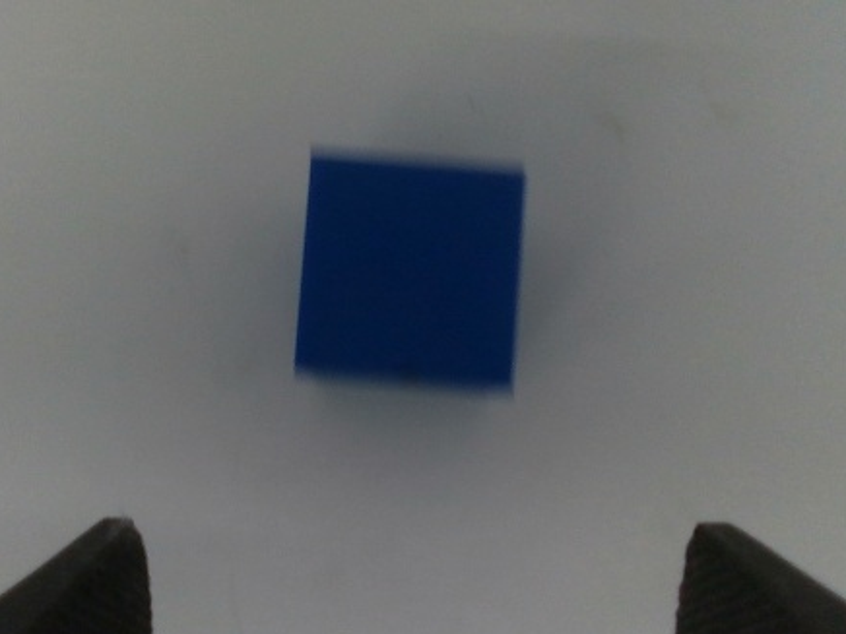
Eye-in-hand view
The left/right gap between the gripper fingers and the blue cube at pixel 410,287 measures 0.003 meters to the right.
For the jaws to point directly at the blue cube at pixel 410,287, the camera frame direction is up.
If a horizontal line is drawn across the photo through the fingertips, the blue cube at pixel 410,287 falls above it.
